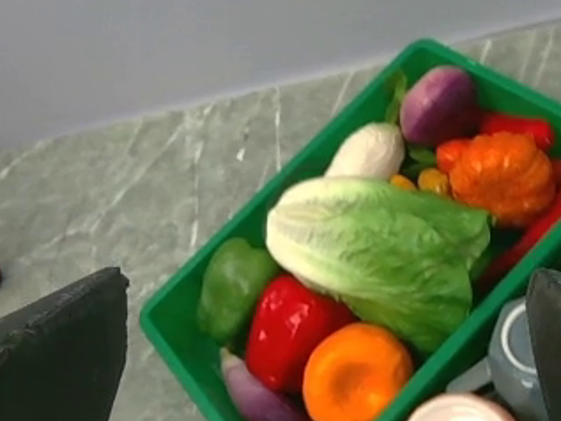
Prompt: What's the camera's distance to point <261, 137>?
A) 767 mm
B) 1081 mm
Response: A

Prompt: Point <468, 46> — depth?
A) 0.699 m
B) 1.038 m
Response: A

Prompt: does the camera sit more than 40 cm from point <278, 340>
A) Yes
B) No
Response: A

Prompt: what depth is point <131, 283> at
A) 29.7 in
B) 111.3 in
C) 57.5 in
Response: A

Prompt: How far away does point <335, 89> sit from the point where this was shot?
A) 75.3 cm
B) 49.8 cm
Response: A

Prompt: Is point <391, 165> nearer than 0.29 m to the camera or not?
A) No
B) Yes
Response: A

